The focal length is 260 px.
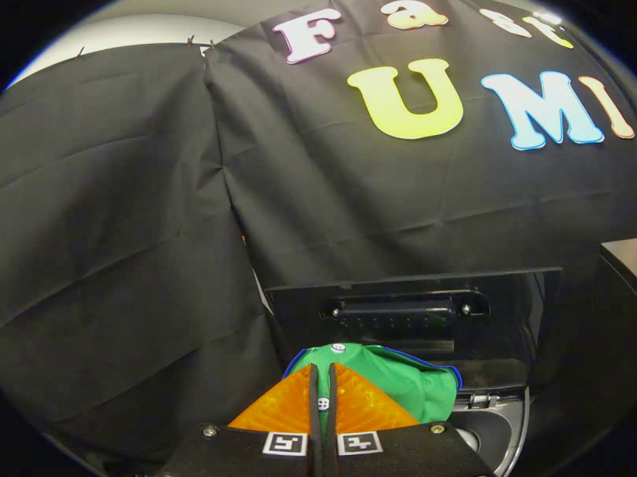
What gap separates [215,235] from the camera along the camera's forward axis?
715mm

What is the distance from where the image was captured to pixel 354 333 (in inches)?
11.53

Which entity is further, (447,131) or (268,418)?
(447,131)

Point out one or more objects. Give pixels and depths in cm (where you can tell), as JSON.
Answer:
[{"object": "green garment", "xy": [404, 384], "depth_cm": 12.4}, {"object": "lid", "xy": [416, 313], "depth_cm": 24.5}, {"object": "washer", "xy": [498, 435]}]

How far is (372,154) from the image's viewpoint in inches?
27.14

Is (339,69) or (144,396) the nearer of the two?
(144,396)

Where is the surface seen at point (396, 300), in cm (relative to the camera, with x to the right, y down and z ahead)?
(8.3, 7.5, 25.9)

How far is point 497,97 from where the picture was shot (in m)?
0.509

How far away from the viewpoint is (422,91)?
0.606 meters

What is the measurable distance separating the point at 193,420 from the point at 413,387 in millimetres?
804

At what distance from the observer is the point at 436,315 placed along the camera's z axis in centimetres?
23.8

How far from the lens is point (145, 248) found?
56.2 centimetres

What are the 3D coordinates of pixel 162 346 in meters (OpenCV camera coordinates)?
(-0.421, 0.318, 0.537)

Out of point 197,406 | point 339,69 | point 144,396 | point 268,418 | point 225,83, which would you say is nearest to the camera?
point 268,418

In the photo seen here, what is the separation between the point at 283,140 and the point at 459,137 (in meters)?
0.515

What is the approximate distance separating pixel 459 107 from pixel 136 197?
0.941 m

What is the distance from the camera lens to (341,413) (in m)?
0.081

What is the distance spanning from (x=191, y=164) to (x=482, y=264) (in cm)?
93.1
